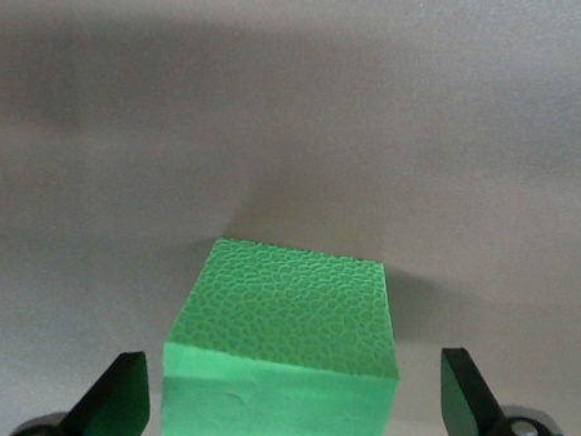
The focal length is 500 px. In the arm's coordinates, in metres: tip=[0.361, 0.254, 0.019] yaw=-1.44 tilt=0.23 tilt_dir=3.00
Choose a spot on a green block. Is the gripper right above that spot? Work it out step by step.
Green block: at (282, 376)
Spot straight below the gripper: (294, 359)
Gap right in the image: about 0.002 m
Gap up in the image: about 0.023 m (measured in the arm's xy plane; from this camera angle, the point appears below the landing spot)
Image right, in the arm's axes = (cos(yaw), sin(yaw)) = (cos(-1.44), sin(-1.44)) = (0.130, -0.991)
Image up, in the arm's axes = (-sin(yaw), cos(yaw)) = (0.991, 0.130)
Move = gap right * image right + gap up * image up = 0.002 * (0.130, -0.991) + 0.023 * (0.991, 0.130) = (0.023, 0.001) m
Target = tip + move = (0.361, 0.254) + (0.023, 0.001) = (0.384, 0.255) m
Distance to move = sqrt(0.023^2 + 0.001^2) = 0.023 m
Lined up (within 0.02 m)? 0.023 >= 0.02, so no
